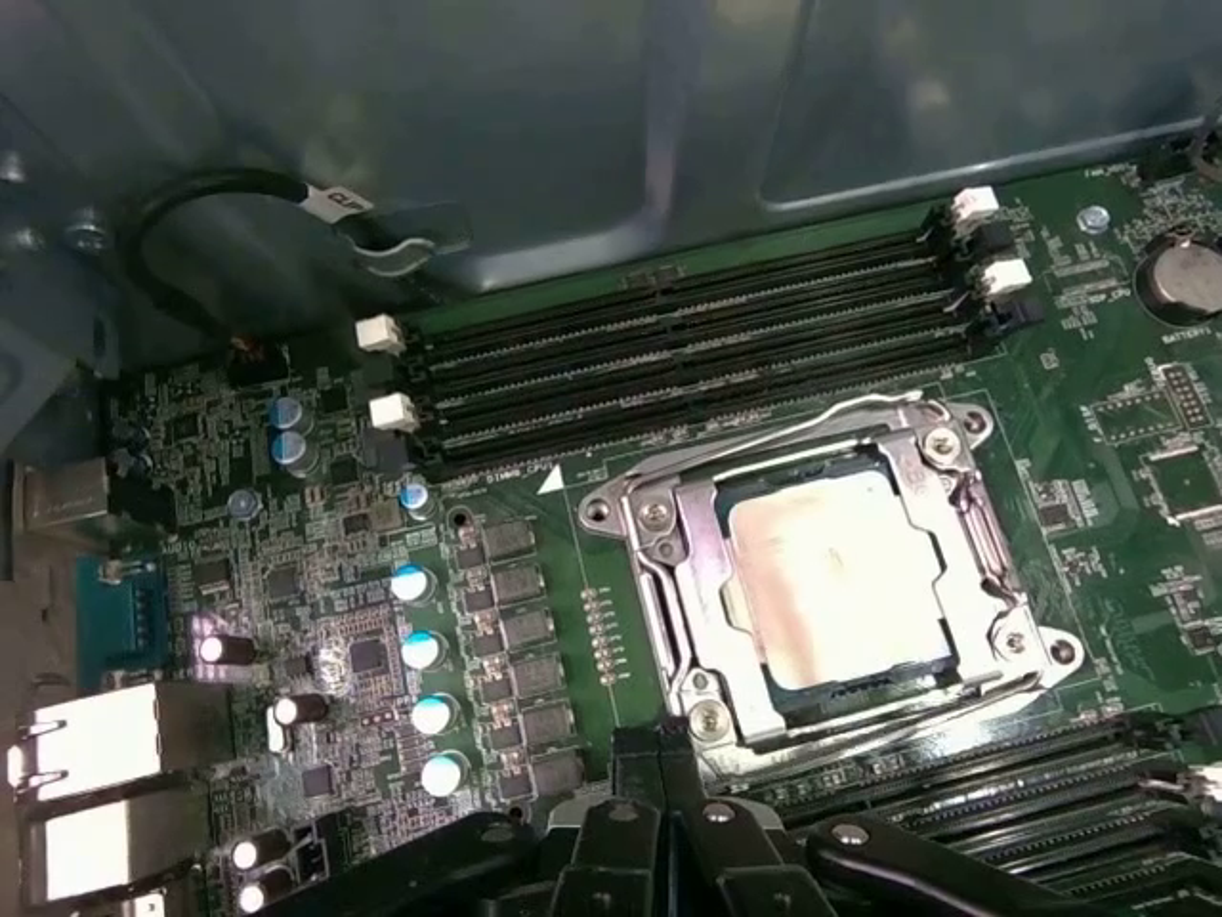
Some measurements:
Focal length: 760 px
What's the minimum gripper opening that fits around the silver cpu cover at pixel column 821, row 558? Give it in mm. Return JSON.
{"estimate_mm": 82}

